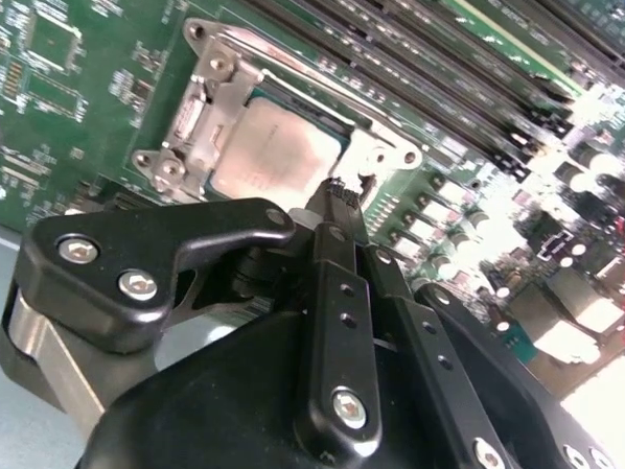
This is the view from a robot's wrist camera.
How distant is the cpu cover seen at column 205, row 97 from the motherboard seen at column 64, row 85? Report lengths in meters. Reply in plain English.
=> The distance of the motherboard seen at column 64, row 85 from the cpu cover seen at column 205, row 97 is about 0.056 meters.
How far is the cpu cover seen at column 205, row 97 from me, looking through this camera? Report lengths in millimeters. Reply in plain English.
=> Relative to the camera, the cpu cover seen at column 205, row 97 sits at a depth of 152 millimeters.
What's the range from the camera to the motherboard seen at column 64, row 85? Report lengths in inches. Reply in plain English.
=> The motherboard seen at column 64, row 85 lies at roughly 6.1 inches from the camera.
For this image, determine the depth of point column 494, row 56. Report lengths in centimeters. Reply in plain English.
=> Measured from the camera, point column 494, row 56 is 15.0 centimeters away.
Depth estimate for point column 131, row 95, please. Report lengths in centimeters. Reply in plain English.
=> The camera sees point column 131, row 95 at a depth of 15.6 centimeters.
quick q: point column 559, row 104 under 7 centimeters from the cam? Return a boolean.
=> false
